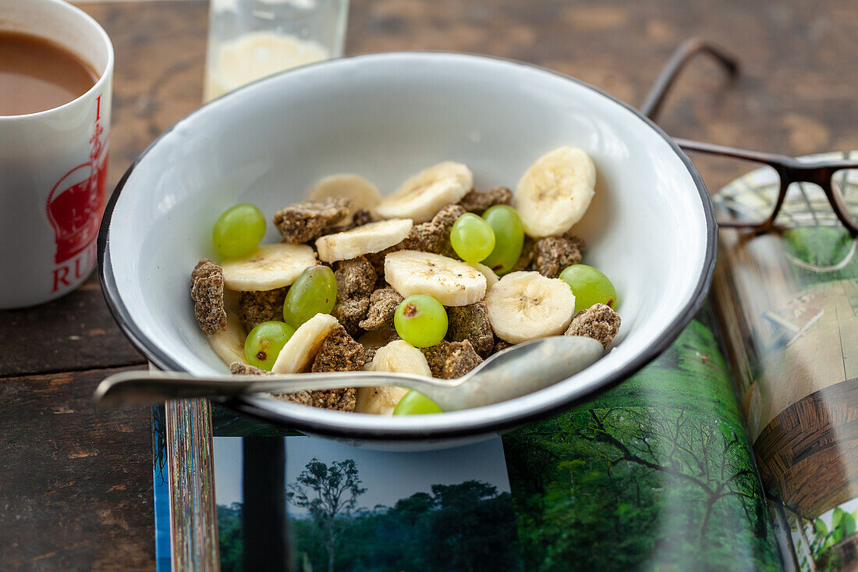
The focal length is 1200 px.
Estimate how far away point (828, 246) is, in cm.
38.7
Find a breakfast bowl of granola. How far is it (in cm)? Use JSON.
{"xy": [406, 237], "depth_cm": 35.8}
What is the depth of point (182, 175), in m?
0.35
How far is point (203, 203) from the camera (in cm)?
36.2
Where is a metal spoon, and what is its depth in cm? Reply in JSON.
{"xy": [448, 394], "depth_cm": 30.4}
